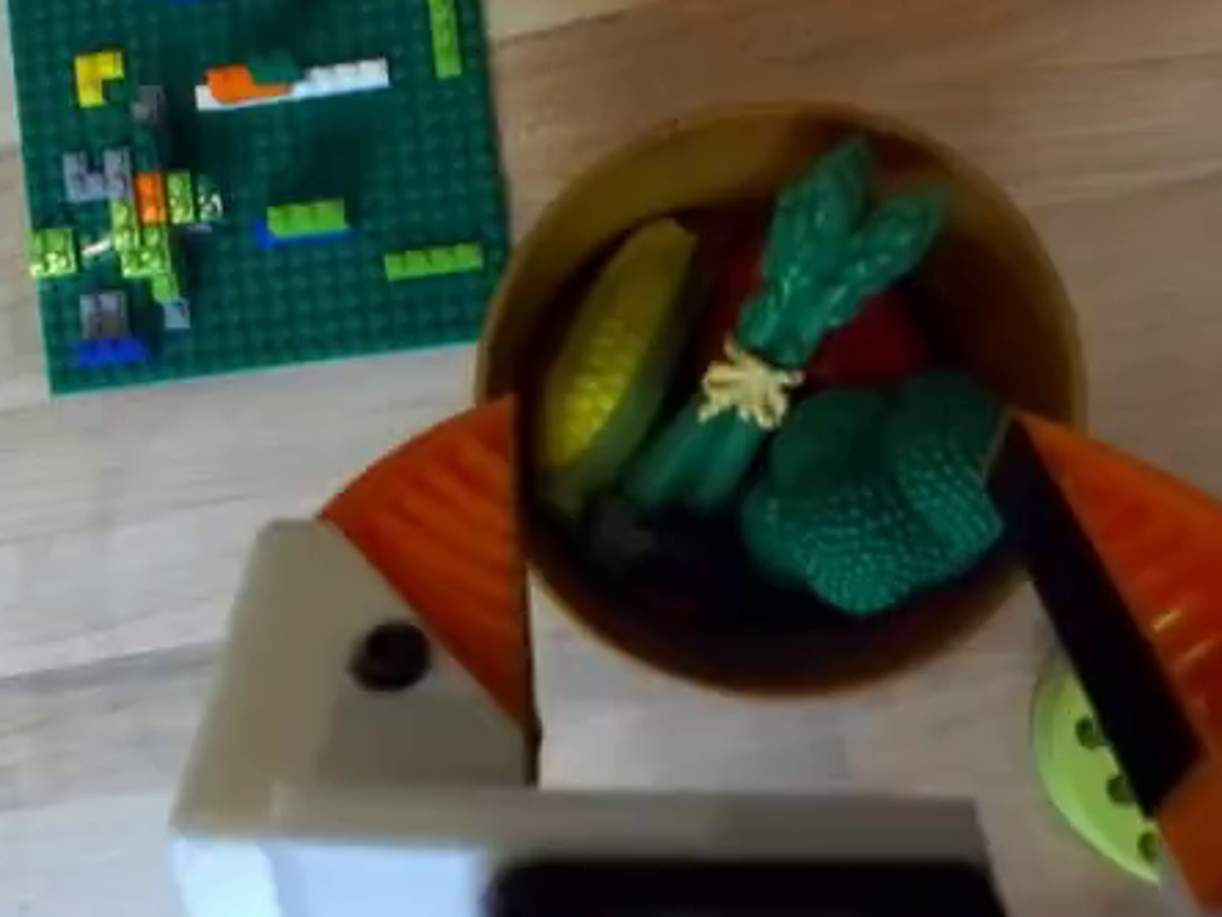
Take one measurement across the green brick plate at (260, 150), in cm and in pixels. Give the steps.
Actual span ~ 17.2 cm
Edge pixels: (22, 170), (496, 125)
Span in pixels = sqrt((496 - 22)**2 + (170 - 125)**2) = 476 px
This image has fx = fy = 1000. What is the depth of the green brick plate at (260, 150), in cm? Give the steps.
Distance from the camera = focal length * actual span / span in pixels = 1000 * 17.2 / 476 = 36.1 cm
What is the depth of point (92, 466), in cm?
35.5
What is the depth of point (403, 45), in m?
0.352
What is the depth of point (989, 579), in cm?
23.1
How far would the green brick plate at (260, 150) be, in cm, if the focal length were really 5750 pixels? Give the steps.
Distance from the camera = focal length * actual span / span in pixels = 5750 * 17.2 / 476 = 207.8 cm
